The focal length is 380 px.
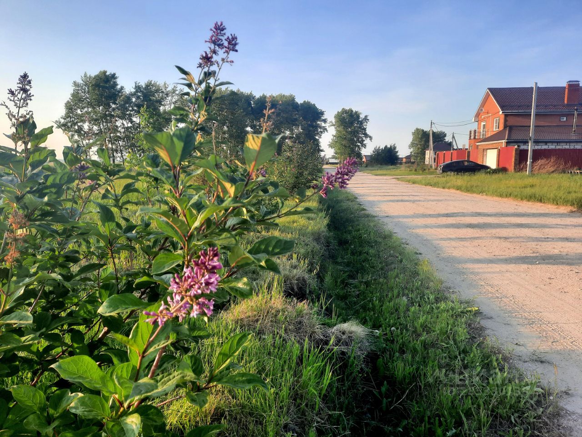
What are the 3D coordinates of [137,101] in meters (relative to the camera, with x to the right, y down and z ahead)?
(-14.14, -10.77, 35.03)

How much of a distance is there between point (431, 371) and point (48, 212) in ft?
9.50

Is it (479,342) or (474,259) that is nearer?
(479,342)

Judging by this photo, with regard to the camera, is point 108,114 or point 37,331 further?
point 108,114

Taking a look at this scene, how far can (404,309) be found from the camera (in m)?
4.20

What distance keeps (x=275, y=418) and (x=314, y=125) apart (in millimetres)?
57883

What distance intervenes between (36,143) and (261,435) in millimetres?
1914

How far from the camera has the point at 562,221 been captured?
906cm

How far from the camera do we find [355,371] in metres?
3.06

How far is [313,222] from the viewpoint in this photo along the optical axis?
7.62 metres

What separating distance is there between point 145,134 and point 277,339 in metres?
2.37

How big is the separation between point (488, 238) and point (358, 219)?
10.9ft

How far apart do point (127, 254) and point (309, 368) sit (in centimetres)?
275

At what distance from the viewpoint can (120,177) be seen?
1.84 meters

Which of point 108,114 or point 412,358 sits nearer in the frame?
point 412,358

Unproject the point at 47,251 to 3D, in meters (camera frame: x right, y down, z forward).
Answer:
(-1.11, 0.15, 1.73)

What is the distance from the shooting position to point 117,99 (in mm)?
33688

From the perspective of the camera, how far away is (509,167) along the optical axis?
25250 mm

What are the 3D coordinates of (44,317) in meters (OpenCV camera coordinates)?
(-0.89, 0.36, 1.37)

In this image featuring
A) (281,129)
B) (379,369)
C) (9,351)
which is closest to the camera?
(9,351)

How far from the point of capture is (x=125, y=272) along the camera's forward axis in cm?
162

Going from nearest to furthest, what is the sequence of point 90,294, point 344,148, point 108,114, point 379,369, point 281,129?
point 90,294, point 379,369, point 108,114, point 281,129, point 344,148

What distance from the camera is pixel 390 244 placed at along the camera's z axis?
695 cm
